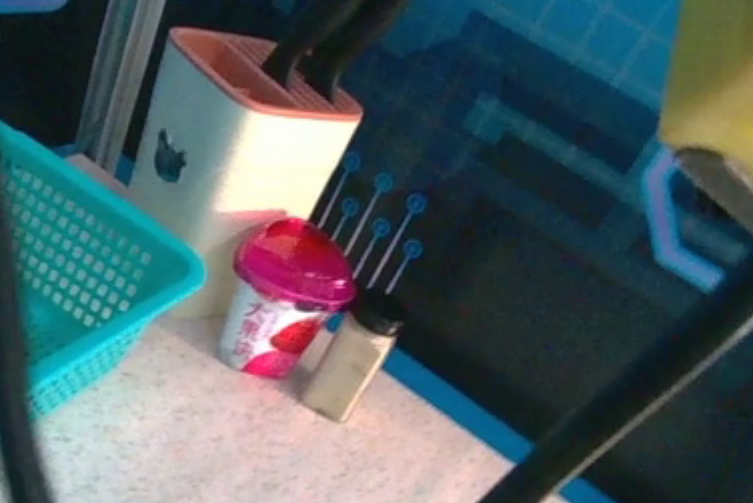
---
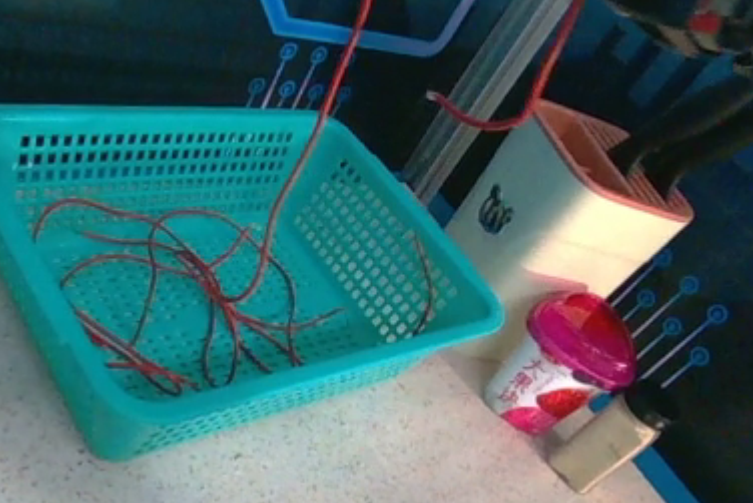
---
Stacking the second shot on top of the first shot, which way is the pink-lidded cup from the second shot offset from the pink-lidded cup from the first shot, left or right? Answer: right
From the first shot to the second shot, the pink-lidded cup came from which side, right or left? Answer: left
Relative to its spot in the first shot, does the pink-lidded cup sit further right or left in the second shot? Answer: right
